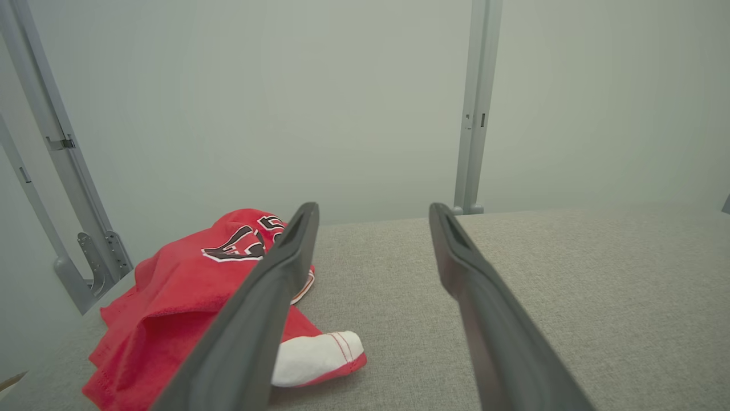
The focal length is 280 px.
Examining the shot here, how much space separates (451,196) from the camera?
79.8 cm

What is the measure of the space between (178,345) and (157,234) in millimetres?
749

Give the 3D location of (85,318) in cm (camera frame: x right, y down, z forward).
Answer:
(-34.2, 15.1, 32.3)

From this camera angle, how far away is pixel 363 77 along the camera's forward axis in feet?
2.15

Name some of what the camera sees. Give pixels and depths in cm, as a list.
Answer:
- garment (182, 297): 17.4 cm

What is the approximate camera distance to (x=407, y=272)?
0.34m

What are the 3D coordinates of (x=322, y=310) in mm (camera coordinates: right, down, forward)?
(-45, 122, 295)

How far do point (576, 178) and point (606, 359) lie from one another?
0.75m

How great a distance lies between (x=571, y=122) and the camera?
75.0cm

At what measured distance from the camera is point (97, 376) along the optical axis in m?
0.19

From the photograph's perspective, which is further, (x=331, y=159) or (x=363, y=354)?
(x=331, y=159)

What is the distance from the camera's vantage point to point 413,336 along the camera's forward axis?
0.26 metres

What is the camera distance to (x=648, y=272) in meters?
0.33

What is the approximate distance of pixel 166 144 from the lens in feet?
2.22

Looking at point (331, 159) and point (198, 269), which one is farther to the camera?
point (331, 159)

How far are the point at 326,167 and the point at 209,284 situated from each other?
0.56m

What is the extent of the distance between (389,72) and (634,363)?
25.07 inches

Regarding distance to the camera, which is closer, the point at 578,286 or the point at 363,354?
the point at 363,354
